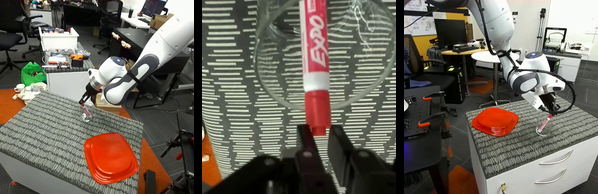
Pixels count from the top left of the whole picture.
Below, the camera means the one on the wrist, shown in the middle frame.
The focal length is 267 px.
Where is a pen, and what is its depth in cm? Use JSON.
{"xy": [316, 47], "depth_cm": 17.3}
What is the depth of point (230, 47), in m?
0.24
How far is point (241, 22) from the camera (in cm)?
22.5
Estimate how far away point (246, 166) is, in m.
0.12
